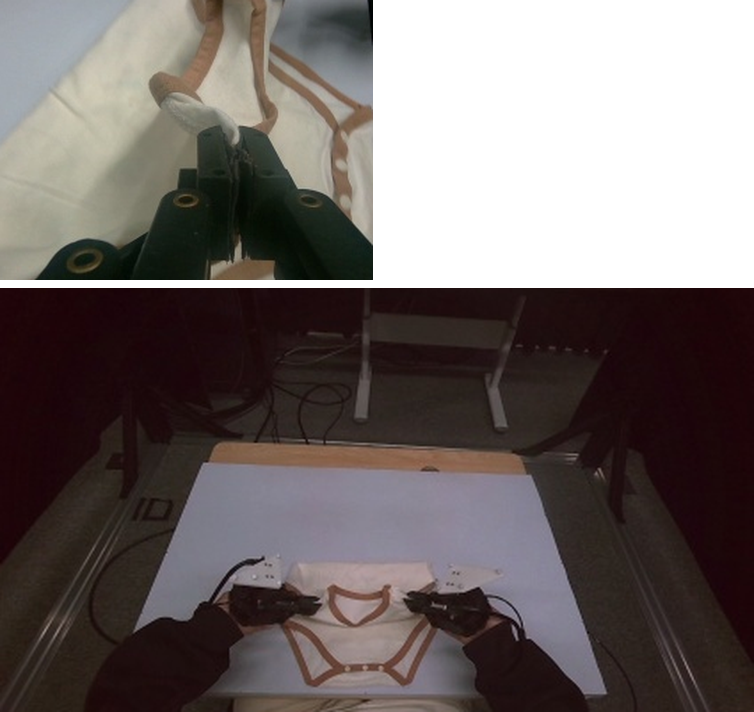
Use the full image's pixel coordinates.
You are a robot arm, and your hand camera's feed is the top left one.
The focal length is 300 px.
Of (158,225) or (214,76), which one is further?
(214,76)

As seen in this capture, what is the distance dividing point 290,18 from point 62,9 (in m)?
0.227

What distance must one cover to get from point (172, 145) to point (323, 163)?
0.104m

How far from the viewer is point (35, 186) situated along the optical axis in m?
0.170

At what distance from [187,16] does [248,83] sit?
151 mm

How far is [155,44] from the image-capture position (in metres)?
0.262

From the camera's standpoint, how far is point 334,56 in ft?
0.943

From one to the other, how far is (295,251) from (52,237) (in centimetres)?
13.1

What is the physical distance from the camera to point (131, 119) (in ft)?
0.678

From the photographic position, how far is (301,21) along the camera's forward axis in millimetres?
320

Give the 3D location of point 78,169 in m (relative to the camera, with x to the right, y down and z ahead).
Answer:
(-0.062, 0.017, 0.179)

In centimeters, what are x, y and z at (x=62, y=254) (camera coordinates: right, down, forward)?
(-2.5, 2.3, 6.1)

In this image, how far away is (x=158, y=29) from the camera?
274 millimetres

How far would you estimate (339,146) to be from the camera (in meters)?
0.213

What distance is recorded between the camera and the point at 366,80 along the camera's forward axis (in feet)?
0.891

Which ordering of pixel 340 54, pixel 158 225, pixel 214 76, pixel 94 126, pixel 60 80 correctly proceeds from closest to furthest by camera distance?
1. pixel 158 225
2. pixel 214 76
3. pixel 94 126
4. pixel 60 80
5. pixel 340 54

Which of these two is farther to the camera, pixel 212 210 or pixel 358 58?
pixel 358 58

